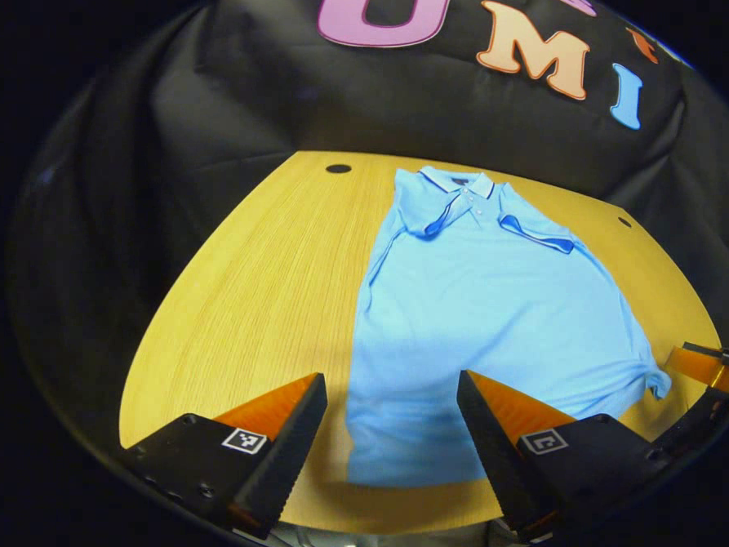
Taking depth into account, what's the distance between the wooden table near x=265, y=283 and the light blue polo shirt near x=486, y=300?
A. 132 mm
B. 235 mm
B.
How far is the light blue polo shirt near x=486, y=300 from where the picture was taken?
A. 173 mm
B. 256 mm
B.
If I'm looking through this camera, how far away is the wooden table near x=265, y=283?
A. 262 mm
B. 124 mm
A.
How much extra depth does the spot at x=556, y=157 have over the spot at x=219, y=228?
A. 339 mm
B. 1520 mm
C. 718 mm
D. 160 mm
D.
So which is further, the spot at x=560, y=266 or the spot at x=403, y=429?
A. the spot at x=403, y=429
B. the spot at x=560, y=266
B.
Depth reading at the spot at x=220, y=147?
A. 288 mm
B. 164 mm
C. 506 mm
C.
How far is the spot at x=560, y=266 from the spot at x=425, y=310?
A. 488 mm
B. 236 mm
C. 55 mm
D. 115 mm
B.
